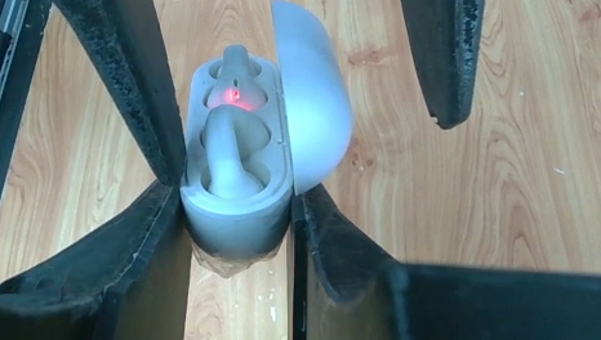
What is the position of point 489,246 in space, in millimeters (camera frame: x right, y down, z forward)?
(123, 49, 381)

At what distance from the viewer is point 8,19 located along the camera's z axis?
0.476 meters

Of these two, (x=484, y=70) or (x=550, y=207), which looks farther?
(x=484, y=70)

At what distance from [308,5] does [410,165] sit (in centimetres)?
16.6

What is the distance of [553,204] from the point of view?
390mm

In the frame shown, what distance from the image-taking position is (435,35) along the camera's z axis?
0.344 ft

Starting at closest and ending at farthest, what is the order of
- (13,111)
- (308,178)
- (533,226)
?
(308,178) < (533,226) < (13,111)

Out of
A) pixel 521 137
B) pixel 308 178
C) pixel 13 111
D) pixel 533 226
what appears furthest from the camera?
pixel 13 111

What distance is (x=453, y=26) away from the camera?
0.324 ft

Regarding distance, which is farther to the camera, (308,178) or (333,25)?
(333,25)

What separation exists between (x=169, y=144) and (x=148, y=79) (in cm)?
1.5

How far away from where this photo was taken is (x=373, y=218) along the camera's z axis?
1.285ft

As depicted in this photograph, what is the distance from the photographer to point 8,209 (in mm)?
406

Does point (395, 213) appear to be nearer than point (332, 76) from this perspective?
No

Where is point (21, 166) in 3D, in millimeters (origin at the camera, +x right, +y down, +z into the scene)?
(-220, -2, 419)

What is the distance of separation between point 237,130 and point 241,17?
37.1cm

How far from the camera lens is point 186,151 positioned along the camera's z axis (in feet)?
0.389

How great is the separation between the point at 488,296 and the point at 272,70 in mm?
114

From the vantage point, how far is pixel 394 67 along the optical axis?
17.29 inches

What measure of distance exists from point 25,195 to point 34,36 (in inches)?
6.15

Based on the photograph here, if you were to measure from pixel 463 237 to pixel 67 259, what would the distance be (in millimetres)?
333

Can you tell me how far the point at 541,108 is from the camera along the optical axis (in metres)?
0.420

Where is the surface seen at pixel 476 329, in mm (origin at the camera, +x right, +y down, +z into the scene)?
(10, 9, 34)
